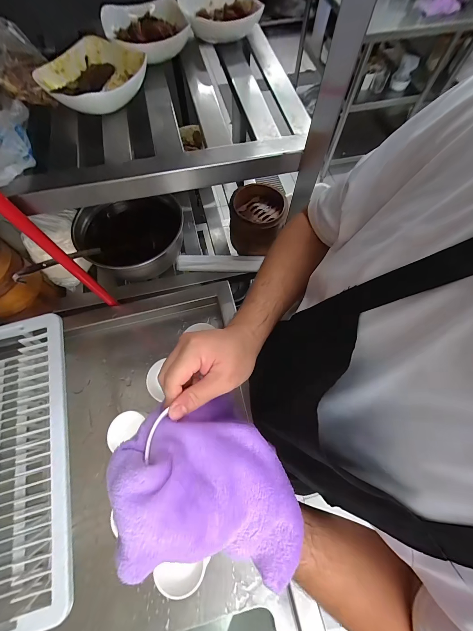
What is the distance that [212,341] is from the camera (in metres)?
0.273

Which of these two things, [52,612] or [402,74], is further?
[402,74]

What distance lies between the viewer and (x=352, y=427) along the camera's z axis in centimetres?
22.7

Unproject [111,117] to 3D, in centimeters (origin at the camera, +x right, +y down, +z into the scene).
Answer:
(-20.8, -33.0, 42.9)

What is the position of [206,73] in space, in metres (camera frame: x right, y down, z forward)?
(-0.057, -0.452, 0.482)

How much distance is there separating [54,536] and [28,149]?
58.3 cm

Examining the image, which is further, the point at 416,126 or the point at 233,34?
the point at 233,34

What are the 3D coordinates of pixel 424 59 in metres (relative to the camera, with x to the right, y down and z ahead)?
(1.042, -1.422, 1.432)

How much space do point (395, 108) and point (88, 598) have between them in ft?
8.188

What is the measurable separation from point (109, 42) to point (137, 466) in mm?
636

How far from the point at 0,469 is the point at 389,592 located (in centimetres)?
67.7

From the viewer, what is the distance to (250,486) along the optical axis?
0.236m

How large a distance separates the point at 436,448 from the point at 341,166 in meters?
2.235

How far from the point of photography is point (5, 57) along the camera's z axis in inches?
16.49

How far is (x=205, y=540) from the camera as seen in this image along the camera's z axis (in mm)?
206

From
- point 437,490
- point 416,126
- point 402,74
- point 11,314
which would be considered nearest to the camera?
point 437,490

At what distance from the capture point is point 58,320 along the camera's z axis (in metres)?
0.509

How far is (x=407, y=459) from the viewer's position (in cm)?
18.1

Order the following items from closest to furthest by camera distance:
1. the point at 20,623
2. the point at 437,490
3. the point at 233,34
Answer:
the point at 437,490, the point at 20,623, the point at 233,34

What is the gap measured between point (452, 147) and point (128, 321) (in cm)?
62.0

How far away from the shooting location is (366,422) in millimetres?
213

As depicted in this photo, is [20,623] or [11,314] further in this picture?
[11,314]

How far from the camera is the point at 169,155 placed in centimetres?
40.4
